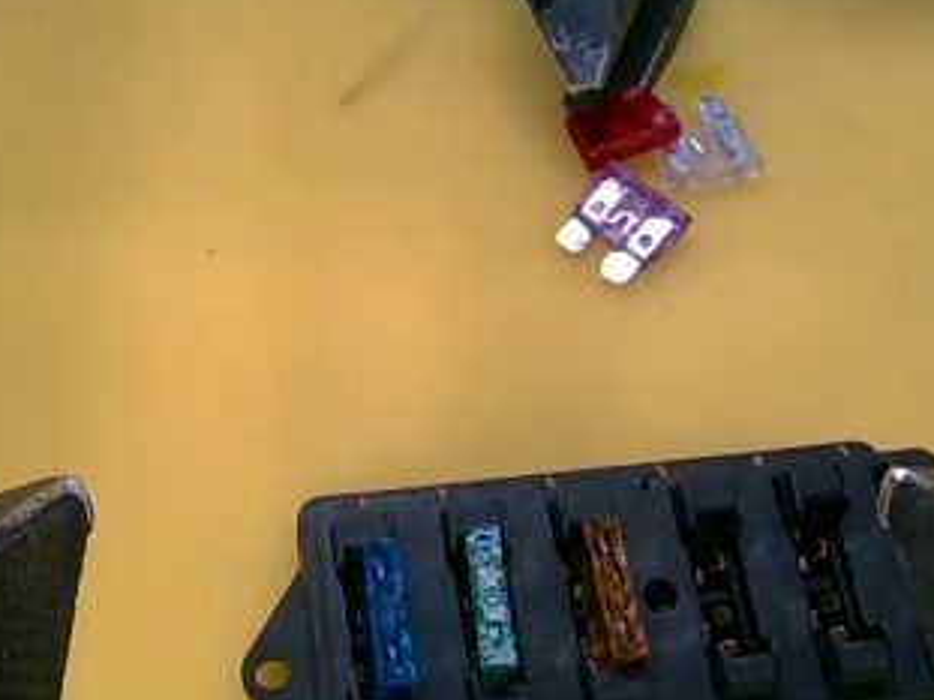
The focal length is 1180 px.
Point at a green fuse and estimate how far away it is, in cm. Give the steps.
Position in the image: (497, 590)
Endpoints: (484, 526), (500, 687)
Span in the image = √((500 - 484)² + (687 - 526)²) = 162 px
Real span ≈ 2.1 cm
Distance = focal length × real span / span in the image = 1180 × 2.1 / 162 = 15.3 cm
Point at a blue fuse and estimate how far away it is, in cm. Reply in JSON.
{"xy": [379, 608], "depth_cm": 15.4}
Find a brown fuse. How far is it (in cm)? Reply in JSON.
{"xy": [602, 578], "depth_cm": 15.5}
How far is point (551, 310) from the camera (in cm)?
20.5
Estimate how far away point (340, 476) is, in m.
0.191
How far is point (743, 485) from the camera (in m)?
0.163
